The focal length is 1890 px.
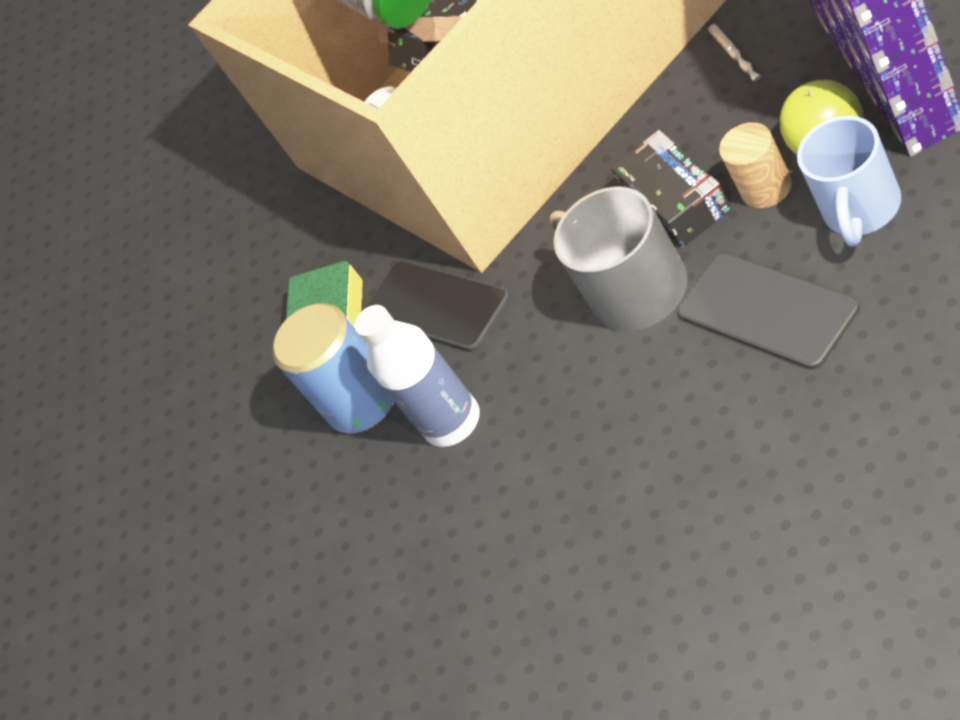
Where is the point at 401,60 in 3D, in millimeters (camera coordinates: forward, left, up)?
(1821, 76, 288)

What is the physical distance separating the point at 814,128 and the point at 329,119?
1.439 ft

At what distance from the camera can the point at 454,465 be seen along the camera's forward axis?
1.660 meters

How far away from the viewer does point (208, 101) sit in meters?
2.106

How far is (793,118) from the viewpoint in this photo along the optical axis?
1640mm

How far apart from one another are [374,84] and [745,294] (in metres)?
0.548

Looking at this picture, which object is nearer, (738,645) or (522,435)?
(738,645)

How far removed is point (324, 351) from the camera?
164.9cm

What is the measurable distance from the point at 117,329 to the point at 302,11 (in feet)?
1.242

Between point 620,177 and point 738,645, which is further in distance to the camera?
point 620,177

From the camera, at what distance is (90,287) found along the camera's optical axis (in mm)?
2009

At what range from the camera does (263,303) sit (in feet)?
6.174

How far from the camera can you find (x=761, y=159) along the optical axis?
64.24 inches

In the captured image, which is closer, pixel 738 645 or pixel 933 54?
pixel 738 645

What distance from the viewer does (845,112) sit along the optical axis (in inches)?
64.14

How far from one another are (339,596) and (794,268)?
48.3cm

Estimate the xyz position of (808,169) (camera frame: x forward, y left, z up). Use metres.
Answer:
(1.609, -0.280, 0.162)
